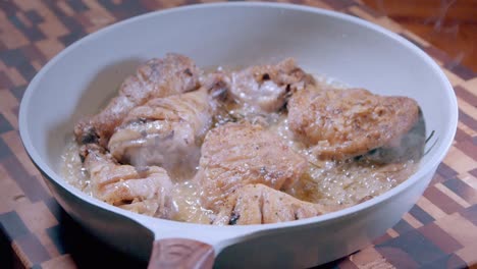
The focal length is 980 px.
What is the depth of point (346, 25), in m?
0.824
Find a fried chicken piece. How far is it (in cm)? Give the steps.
Pixel: (349, 120)
Edge pixels: (288, 120), (417, 120)
Size in pixels = 417 - 288 = 129 px
Physical size ≈ 9.5 cm
Depth = focal length * physical size / size in pixels = 980 * 9.5 / 129 = 72.2 cm
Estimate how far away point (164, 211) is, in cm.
65.0
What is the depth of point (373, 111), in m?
0.727
